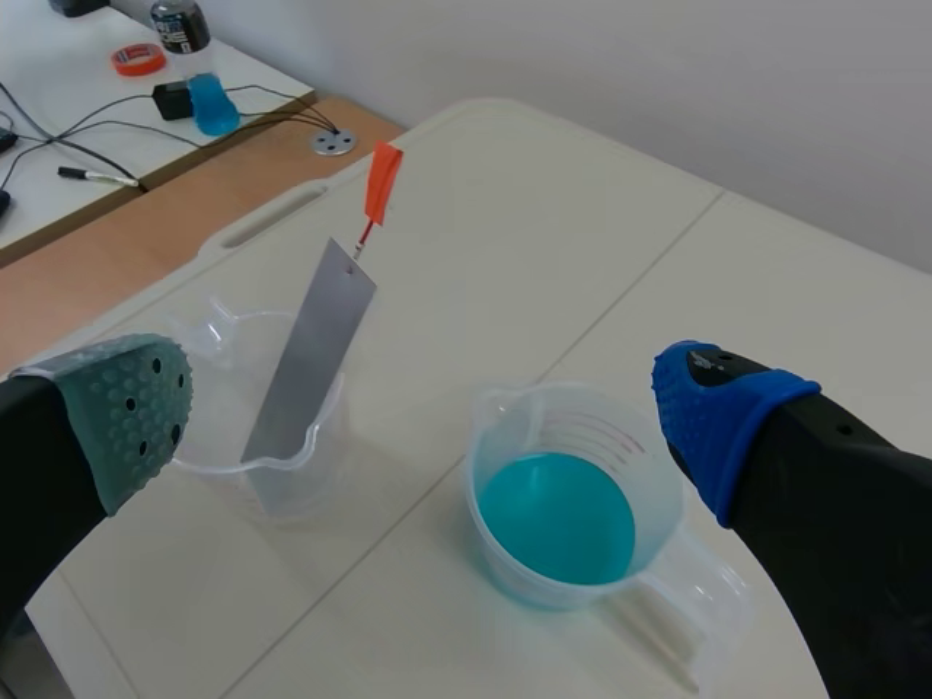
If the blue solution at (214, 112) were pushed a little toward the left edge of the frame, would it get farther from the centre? yes
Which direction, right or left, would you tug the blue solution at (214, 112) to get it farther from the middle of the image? left
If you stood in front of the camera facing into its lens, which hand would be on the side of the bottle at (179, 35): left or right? right
